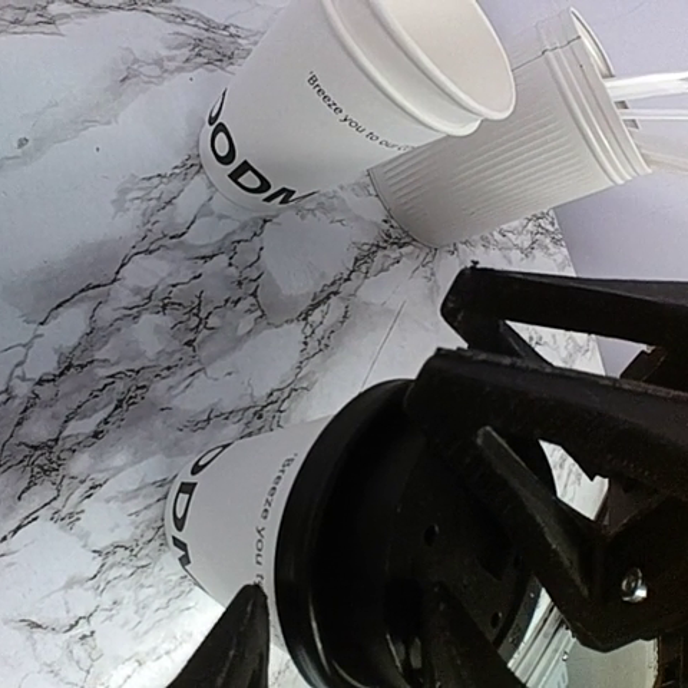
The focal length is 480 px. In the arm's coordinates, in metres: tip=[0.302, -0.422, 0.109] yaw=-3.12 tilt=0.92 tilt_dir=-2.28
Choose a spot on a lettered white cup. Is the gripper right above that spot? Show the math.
Lettered white cup: pixel (230, 502)
Spot straight below the gripper: (343, 605)
Offset right in the picture ≈ -0.007 m
Offset up in the picture ≈ 0.020 m
Picture right, in the arm's axes = (cos(yaw), sin(yaw)) = (cos(-3.12), sin(-3.12)) = (-1.000, -0.022)
Picture up, in the arm's axes = (-sin(yaw), cos(yaw)) = (0.022, -1.000)
Move = offset right * picture right + offset up * picture up = -0.007 * (-1.000, -0.022) + 0.020 * (0.022, -1.000) = (0.007, -0.020) m
Goal = tip + move = (0.302, -0.422) + (0.007, -0.020) = (0.309, -0.442) m
Distance to move = sqrt(0.007^2 + (-0.020)^2) = 0.021 m
Lined up (within 0.02 m)? 0.021 >= 0.02, so no
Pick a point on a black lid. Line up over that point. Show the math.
Black lid: pixel (344, 559)
Spot straight below the gripper: (343, 605)
Offset right in the picture ≈ -0.007 m
Offset up in the picture ≈ 0.013 m
Picture right, in the arm's axes = (cos(yaw), sin(yaw)) = (cos(-3.12), sin(-3.12)) = (-1.000, -0.022)
Picture up, in the arm's axes = (-sin(yaw), cos(yaw)) = (0.022, -1.000)
Move = offset right * picture right + offset up * picture up = -0.007 * (-1.000, -0.022) + 0.013 * (0.022, -1.000) = (0.007, -0.013) m
Goal = tip + move = (0.302, -0.422) + (0.007, -0.013) = (0.309, -0.435) m
Distance to move = sqrt(0.007^2 + (-0.013)^2) = 0.015 m
Already lined up (within 0.02 m)? 0.015 < 0.02, so yes
